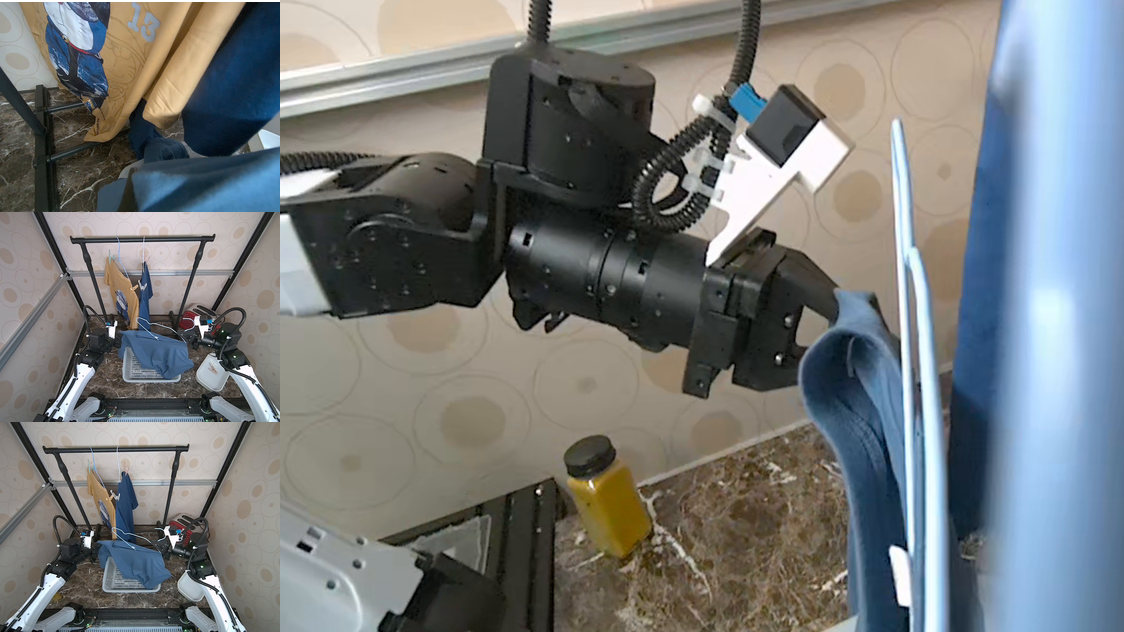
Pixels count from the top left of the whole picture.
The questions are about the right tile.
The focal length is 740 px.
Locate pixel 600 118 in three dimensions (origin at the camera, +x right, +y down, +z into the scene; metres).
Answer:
(-0.040, -0.084, 0.363)

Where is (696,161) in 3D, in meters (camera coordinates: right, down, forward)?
(0.001, -0.072, 0.387)

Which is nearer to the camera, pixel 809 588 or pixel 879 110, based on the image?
pixel 809 588

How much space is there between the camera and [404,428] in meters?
0.862

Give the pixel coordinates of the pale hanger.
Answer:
(1090, 398)

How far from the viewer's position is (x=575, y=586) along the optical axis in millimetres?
751

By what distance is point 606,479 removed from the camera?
28.81 inches

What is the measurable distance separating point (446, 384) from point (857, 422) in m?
0.751

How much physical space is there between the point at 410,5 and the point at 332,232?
38.3 cm

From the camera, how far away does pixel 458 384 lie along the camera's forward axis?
33.53 inches

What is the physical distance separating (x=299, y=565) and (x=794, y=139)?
384 mm

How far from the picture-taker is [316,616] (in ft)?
1.748

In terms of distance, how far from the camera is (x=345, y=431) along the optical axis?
85.6cm

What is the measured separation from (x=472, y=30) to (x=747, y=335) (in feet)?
1.523

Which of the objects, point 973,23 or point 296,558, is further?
point 973,23

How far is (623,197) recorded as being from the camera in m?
0.388

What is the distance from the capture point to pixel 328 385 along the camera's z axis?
2.741 feet

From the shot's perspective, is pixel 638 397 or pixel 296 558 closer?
pixel 296 558
